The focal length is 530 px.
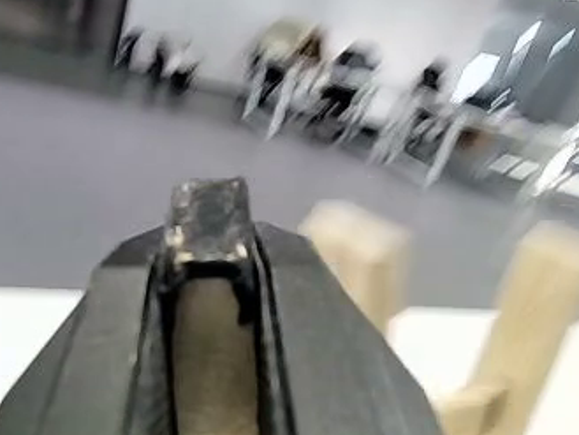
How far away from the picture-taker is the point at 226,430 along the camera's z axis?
82 mm

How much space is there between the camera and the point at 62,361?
2.37 inches

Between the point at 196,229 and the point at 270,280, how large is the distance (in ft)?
0.045

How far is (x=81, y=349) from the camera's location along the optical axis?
0.061 metres

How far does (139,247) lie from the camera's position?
0.080m

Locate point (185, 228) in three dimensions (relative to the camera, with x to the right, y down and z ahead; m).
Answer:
(-0.016, 0.002, 0.079)

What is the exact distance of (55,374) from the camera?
0.194 feet

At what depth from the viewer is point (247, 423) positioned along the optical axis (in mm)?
81

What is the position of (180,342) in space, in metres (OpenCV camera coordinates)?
(-0.015, 0.018, 0.074)

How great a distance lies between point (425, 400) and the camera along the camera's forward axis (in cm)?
6.1

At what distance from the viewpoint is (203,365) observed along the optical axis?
0.249ft

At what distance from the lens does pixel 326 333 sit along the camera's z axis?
6.5cm

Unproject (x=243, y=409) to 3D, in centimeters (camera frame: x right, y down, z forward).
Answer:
(-0.7, 2.9, 8.0)
